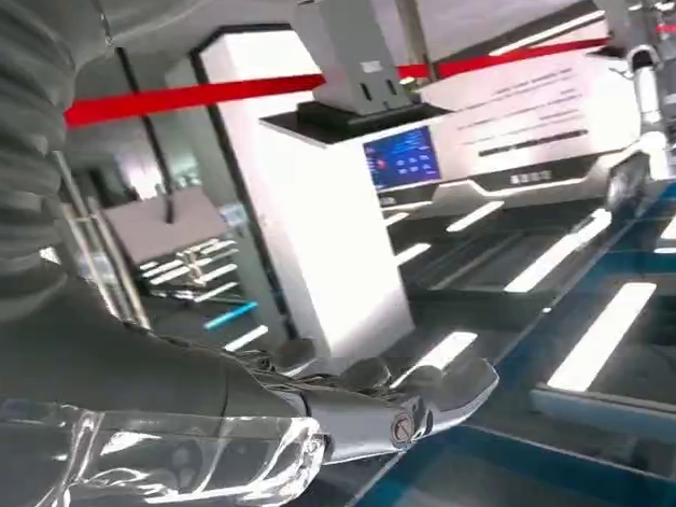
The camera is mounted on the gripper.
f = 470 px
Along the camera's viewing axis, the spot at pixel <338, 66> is 124 centimeters out.
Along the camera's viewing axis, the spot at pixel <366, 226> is 430 centimeters out.
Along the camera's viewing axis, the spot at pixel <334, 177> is 408 centimeters out.
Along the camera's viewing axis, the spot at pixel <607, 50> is 293 centimeters out.
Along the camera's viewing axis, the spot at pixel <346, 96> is 126 centimeters out.
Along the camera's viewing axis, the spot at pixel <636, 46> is 160 centimeters out.
